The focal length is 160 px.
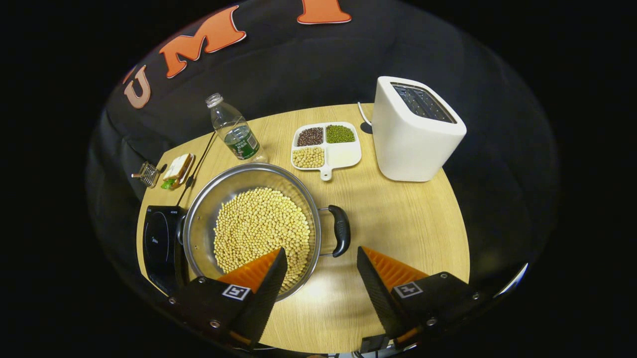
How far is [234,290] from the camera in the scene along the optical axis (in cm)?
6.0

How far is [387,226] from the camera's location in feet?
0.833

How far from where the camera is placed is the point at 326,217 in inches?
11.16

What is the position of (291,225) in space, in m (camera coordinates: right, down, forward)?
(-0.051, 0.089, 0.276)

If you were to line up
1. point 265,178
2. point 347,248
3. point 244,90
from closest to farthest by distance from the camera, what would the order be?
point 347,248 → point 265,178 → point 244,90

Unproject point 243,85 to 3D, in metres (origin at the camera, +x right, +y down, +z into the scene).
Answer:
(-0.263, -0.380, 0.403)

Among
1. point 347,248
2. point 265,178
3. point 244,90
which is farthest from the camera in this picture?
point 244,90

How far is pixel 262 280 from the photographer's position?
85 mm

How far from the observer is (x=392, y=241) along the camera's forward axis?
0.237 meters

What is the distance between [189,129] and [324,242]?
2.428ft

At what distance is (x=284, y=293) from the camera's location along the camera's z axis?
6.67 inches

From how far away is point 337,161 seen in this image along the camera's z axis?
1.116ft

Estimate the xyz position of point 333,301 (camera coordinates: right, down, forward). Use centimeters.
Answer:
(2.4, 22.4, 19.4)

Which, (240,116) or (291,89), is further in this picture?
(291,89)

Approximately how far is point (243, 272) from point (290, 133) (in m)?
0.425

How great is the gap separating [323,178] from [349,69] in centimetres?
42.0

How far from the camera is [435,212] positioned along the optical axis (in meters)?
0.248

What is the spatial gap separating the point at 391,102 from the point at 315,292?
36.8 cm

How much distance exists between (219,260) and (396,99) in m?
0.467

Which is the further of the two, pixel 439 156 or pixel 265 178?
pixel 265 178

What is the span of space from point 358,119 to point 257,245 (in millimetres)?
456

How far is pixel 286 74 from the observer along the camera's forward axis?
0.392 m

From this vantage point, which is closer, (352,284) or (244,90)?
(352,284)
